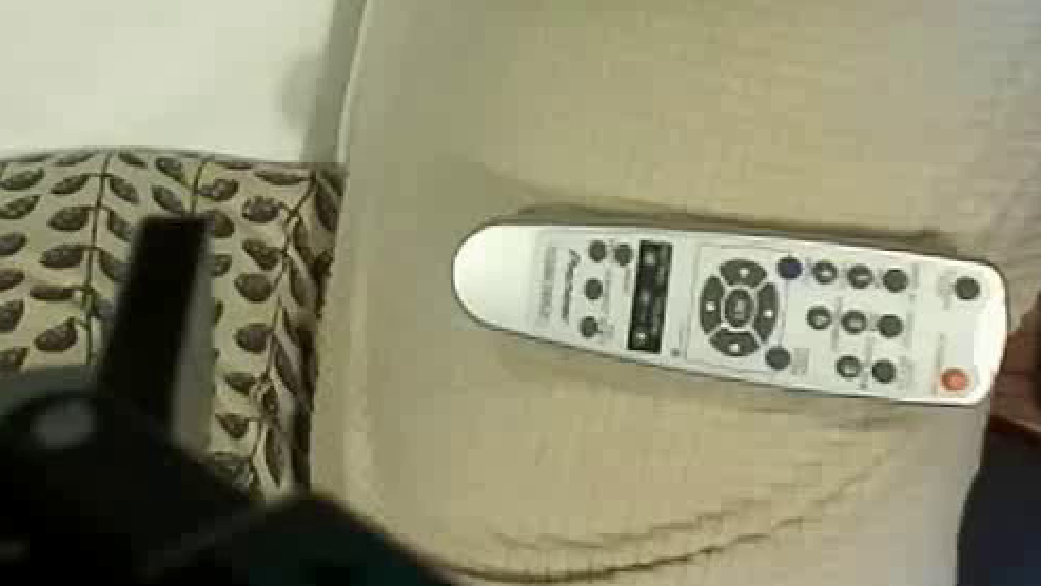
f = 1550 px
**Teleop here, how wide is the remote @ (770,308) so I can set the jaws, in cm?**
4.5 cm

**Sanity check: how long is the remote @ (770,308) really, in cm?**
16.6 cm

